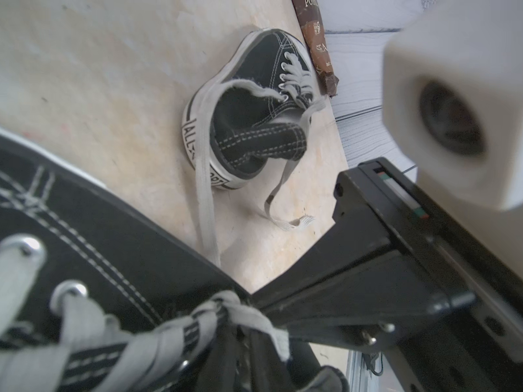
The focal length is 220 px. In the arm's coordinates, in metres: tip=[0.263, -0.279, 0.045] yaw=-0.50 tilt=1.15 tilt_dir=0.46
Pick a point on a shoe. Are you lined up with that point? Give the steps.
Shoe: pixel (253, 106)
Where the gripper would land if it went straight down: (187, 326)
Error right in the image ≈ 0.015 m
Error up in the image ≈ 0.128 m
Image right, in the arm's axes = (cos(yaw), sin(yaw)) = (cos(-0.50), sin(-0.50)) = (0.878, -0.479)
Image up, in the arm's axes = (-sin(yaw), cos(yaw)) = (0.479, 0.878)
Move = error right * image right + error up * image up = 0.015 * (0.878, -0.479) + 0.128 * (0.479, 0.878) = (0.074, 0.105) m
New position = tip + move = (0.263, -0.279) + (0.074, 0.105) = (0.337, -0.174) m
Length of the move = sqrt(0.074^2 + 0.105^2) = 0.128 m
Lined up (within 0.02 m)? 0.128 >= 0.02, so no
